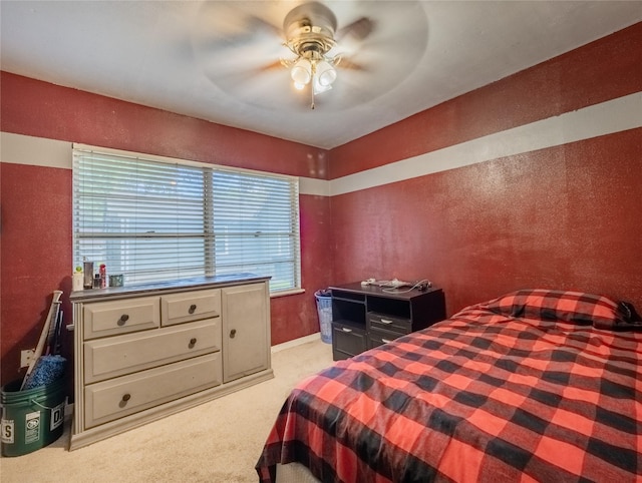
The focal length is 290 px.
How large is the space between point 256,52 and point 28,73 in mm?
1700

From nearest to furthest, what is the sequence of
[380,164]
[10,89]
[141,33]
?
[141,33] → [10,89] → [380,164]

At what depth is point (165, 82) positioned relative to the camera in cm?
233

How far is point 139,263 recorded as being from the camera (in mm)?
2615

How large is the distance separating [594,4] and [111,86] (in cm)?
329

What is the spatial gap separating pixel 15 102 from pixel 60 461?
2.42 metres

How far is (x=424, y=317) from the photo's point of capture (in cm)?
259

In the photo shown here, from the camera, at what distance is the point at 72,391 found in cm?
227

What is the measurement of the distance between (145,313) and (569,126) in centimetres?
333

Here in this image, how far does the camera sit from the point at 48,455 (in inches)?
70.2

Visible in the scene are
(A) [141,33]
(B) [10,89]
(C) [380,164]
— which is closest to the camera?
(A) [141,33]

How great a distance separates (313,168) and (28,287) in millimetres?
2988

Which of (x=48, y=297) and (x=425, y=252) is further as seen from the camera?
(x=425, y=252)

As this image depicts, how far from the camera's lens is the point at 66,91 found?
7.60 ft

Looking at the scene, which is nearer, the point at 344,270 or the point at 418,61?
the point at 418,61

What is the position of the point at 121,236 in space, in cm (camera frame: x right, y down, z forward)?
(-171, -4, 253)

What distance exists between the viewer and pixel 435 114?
2885 mm

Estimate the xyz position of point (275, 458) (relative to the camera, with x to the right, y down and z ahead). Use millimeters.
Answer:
(-186, 883, 1199)

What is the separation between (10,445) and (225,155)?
8.80 feet

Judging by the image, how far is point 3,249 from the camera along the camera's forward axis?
207 cm

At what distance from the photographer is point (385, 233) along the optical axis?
133 inches

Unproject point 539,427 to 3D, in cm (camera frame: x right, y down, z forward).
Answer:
(65, 55, 88)

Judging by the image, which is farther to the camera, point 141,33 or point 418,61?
point 418,61
